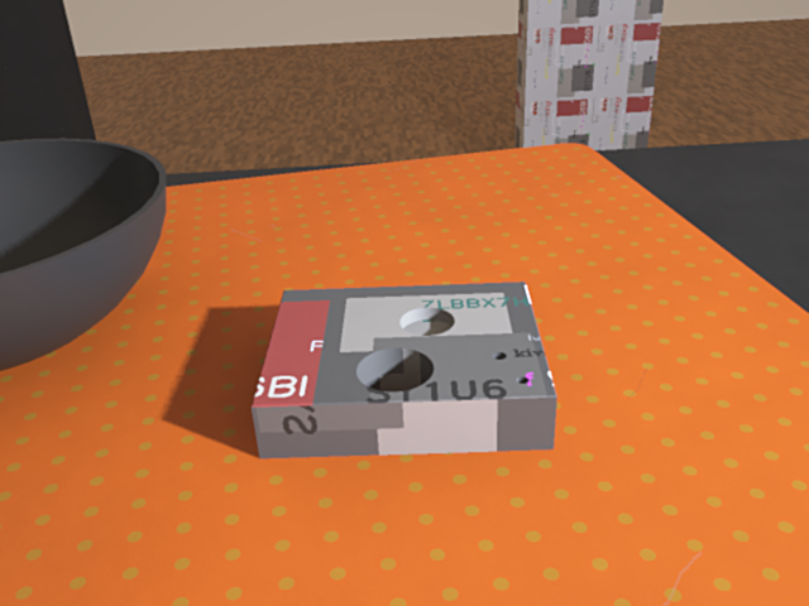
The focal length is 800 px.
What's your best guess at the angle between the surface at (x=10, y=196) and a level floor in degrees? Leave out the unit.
61
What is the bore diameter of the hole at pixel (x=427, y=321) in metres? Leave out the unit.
0.02
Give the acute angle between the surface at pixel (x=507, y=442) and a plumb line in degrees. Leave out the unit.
0
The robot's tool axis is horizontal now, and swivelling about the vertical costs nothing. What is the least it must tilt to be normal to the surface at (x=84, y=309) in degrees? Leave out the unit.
32
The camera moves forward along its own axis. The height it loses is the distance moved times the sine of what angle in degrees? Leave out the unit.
30
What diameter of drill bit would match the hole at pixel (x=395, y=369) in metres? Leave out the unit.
0.03
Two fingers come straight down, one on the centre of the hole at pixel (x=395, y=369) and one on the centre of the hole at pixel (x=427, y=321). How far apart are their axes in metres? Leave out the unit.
0.03
